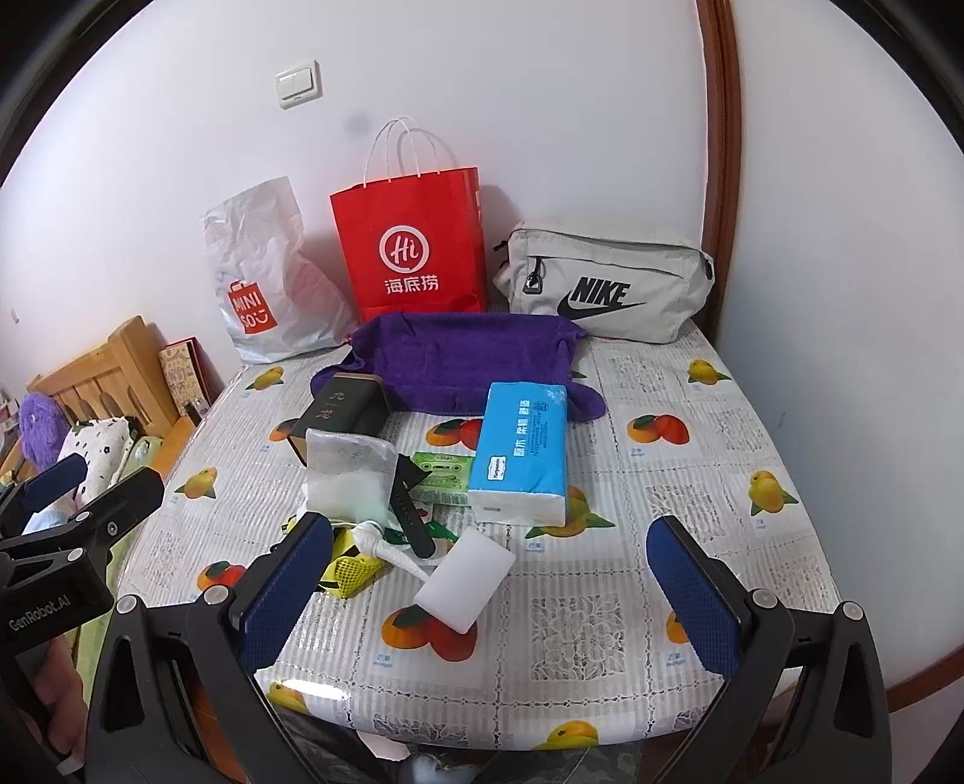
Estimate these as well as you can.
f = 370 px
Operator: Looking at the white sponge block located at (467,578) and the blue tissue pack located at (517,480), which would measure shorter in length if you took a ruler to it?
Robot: white sponge block
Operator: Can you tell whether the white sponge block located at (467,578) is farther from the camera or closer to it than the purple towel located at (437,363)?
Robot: closer
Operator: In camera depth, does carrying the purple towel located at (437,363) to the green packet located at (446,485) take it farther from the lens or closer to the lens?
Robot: closer
